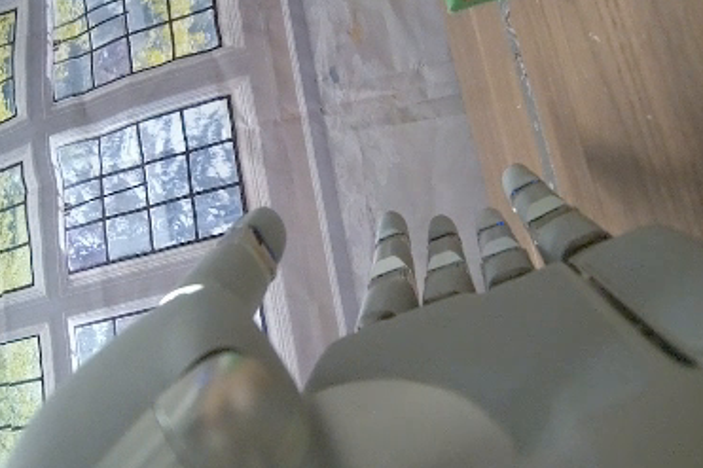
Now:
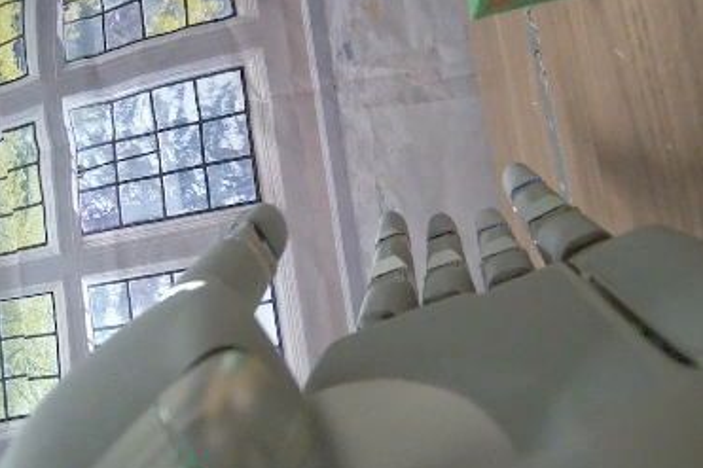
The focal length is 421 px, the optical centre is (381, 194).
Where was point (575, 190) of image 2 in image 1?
[566, 193]
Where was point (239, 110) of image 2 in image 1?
[226, 138]
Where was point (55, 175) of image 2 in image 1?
[42, 213]
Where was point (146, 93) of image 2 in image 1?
[133, 127]
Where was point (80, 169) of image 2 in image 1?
[67, 207]
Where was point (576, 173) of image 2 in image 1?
[566, 176]
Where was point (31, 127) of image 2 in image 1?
[18, 167]
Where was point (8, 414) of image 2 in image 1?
out of view
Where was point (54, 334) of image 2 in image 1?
[39, 379]
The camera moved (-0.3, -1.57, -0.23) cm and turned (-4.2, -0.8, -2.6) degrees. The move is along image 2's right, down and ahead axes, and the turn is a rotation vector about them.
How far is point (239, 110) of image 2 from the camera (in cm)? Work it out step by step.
In image 1: (226, 138)
Lens distortion: small, but non-square pixels can throw off triangulation
Depth ~ 56.8 cm
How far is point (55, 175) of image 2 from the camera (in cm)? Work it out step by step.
In image 1: (42, 213)
Lens distortion: small
Corrected for the turn = (42, 213) rotated by (4.2, 0.8, 2.6) degrees = (52, 167)
Disparity in y = 167 - 175 = -8 px, too small to triangulate
Depth ~ 63.5 cm
